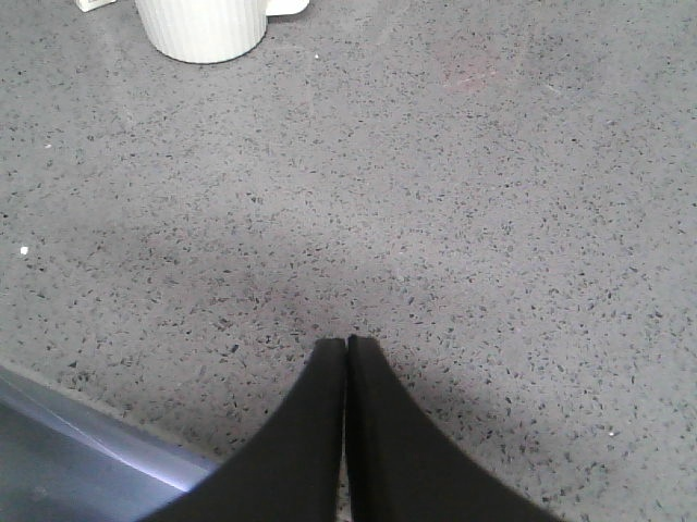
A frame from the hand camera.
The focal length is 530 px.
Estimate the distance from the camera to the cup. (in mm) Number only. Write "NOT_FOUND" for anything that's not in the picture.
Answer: 307
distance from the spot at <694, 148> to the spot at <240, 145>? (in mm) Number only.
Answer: 257
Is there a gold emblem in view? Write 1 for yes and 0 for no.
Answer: 0
